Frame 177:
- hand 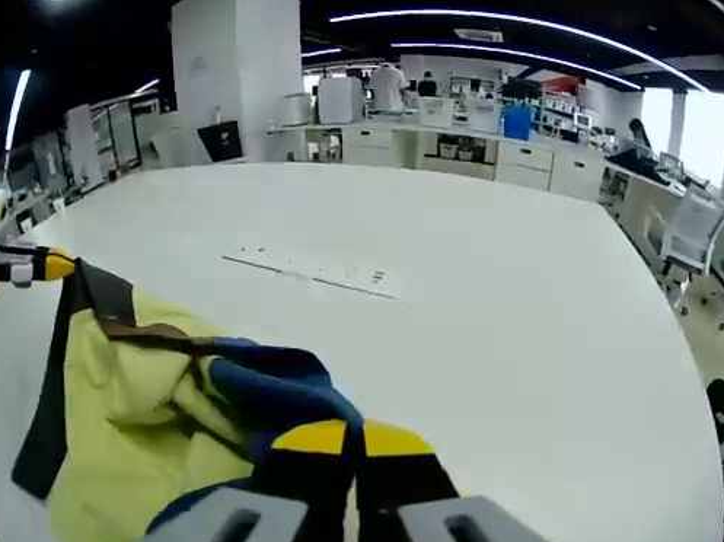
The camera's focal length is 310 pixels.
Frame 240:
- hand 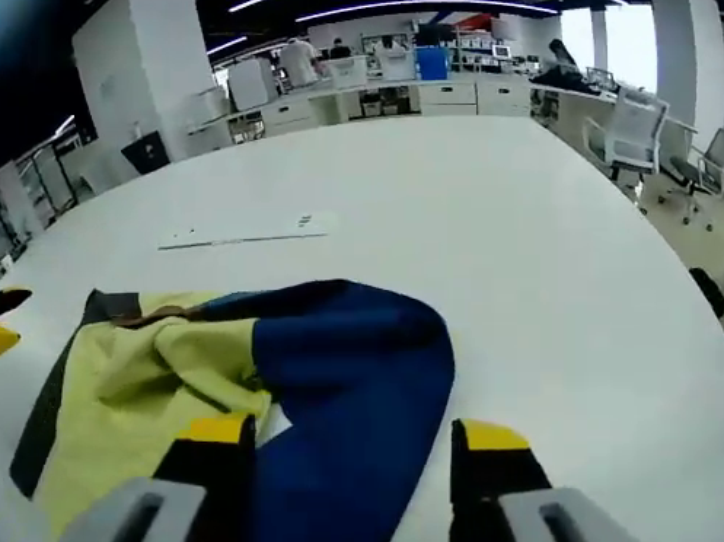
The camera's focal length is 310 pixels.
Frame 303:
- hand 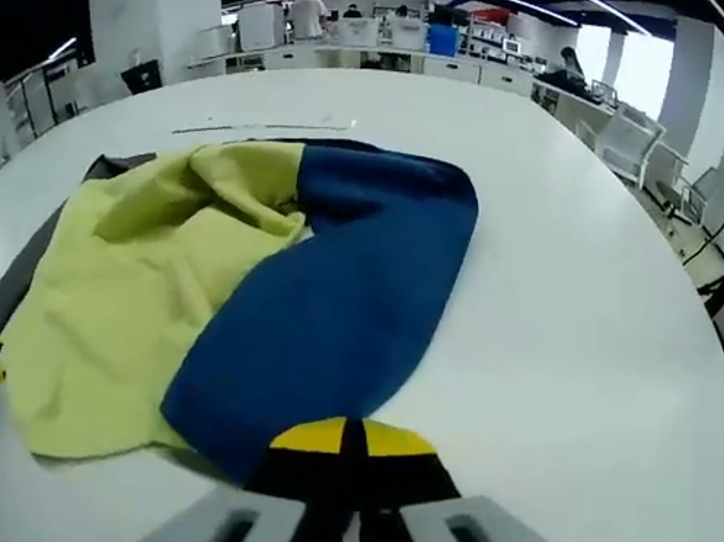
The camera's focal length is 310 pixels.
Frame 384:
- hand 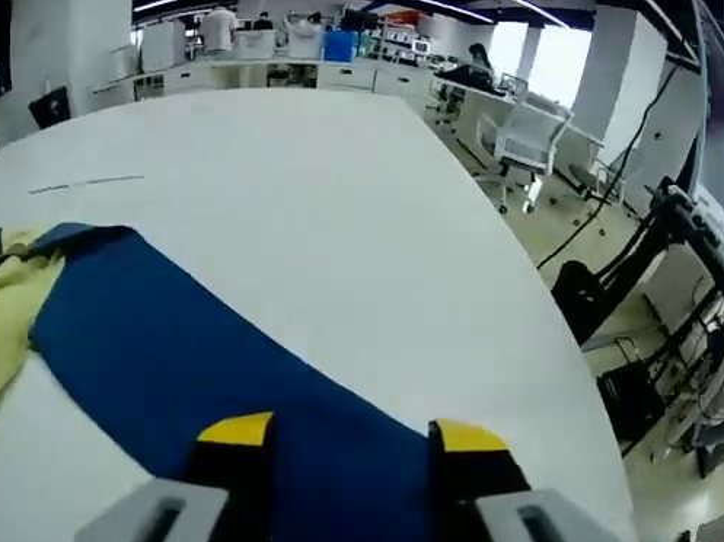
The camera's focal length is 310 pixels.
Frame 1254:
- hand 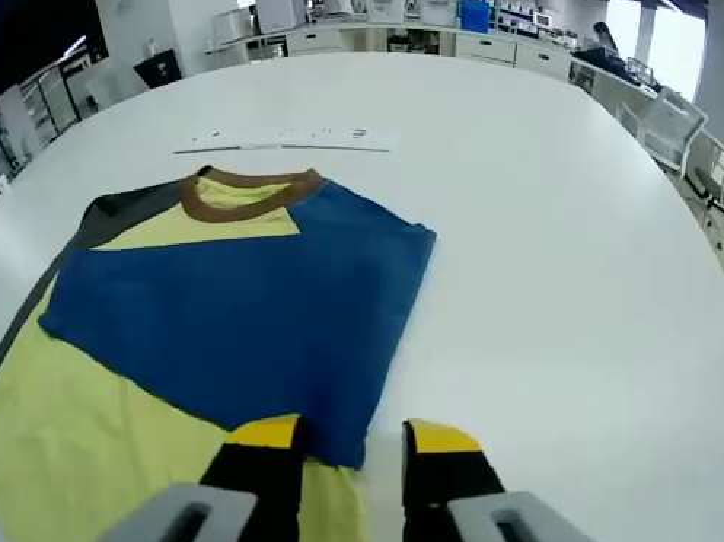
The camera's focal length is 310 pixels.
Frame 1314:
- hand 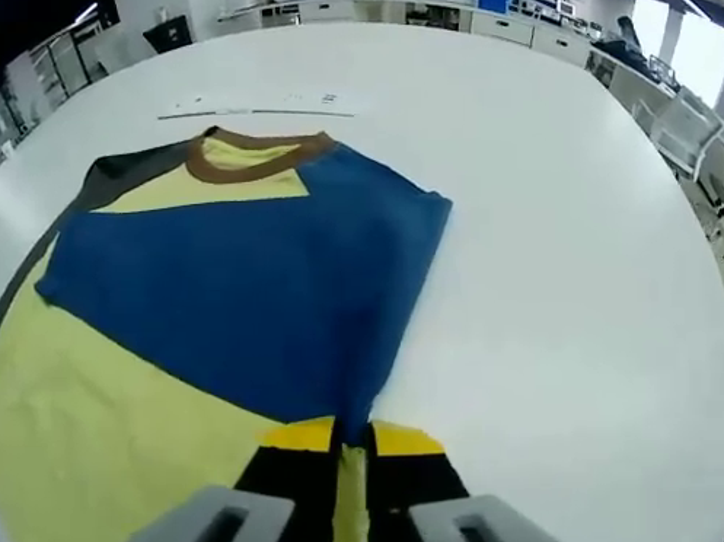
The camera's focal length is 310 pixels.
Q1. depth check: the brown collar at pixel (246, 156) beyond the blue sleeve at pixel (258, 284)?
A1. yes

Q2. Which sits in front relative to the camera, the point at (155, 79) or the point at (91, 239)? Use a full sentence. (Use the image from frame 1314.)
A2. Of the point at (155, 79) and the point at (91, 239), the camera is closer to the point at (91, 239).

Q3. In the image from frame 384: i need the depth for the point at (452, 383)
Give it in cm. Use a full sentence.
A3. From the look of it, the point at (452, 383) is 16.8 cm from the camera.

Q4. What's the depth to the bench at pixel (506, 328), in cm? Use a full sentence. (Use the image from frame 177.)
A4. The bench at pixel (506, 328) has a depth from the camera of 30.7 cm.

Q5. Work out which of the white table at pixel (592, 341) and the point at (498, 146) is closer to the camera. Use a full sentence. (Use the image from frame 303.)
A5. Between the white table at pixel (592, 341) and the point at (498, 146), the one that comes first in depth is the white table at pixel (592, 341).

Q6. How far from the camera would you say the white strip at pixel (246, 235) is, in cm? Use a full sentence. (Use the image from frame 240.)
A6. The estimated depth of the white strip at pixel (246, 235) from the camera is 38.1 cm.

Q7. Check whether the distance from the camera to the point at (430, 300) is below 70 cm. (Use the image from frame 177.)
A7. yes

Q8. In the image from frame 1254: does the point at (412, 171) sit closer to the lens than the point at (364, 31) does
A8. yes

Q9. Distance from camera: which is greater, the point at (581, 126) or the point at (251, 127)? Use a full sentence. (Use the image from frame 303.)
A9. Of the point at (581, 126) and the point at (251, 127), the one sitting further away is the point at (581, 126).

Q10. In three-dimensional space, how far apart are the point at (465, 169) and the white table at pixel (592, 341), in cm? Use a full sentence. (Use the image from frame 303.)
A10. Taking depth into account, the point at (465, 169) and the white table at pixel (592, 341) are 20.9 cm apart.

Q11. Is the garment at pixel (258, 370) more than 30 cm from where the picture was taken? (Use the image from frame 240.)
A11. no

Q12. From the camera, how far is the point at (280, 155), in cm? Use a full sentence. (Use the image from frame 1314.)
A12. From the look of it, the point at (280, 155) is 22.5 cm from the camera.

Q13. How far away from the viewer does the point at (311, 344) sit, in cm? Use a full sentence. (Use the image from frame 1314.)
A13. The range from the camera to the point at (311, 344) is 13.1 cm.

